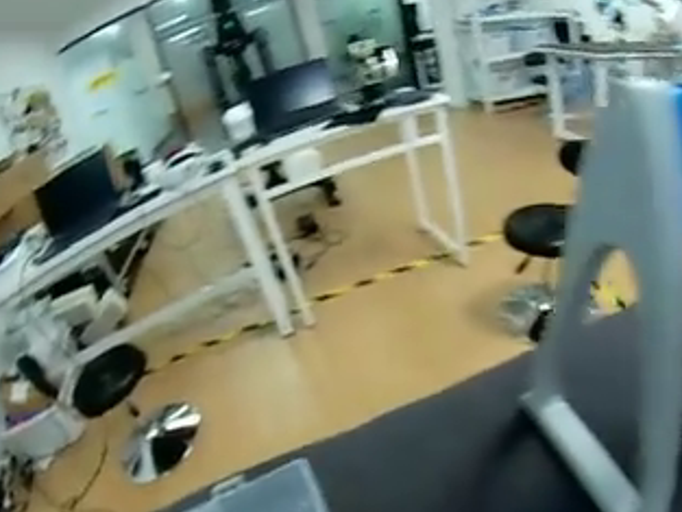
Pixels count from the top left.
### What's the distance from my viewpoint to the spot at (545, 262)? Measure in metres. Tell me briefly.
About 1.85 m from the camera.

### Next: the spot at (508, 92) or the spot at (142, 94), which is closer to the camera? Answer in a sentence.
The spot at (508, 92) is nearer.

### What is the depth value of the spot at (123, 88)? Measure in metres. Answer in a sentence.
The camera is 4.89 m from the spot at (123, 88).

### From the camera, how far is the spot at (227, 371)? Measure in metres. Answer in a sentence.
That's 1.83 m.

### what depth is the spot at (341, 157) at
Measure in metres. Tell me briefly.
Roughly 3.77 m from the viewpoint.

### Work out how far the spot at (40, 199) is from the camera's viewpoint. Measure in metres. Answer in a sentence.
It's roughly 1.61 m from the lens.

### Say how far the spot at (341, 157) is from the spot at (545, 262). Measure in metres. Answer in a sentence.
That's roughly 2.26 m.

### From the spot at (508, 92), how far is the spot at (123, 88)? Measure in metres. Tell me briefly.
approx 4.25 m

